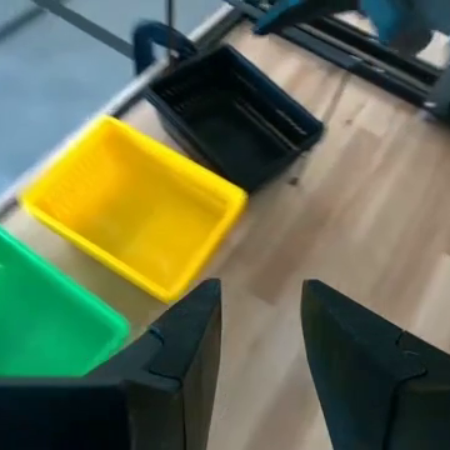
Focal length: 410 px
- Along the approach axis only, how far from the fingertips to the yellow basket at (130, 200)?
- Approximately 295 mm.
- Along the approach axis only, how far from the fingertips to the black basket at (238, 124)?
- Approximately 383 mm.
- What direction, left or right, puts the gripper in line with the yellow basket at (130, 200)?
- I'd say left.
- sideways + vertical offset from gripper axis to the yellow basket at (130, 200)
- It's 113 mm left and 57 mm down in the gripper's frame.
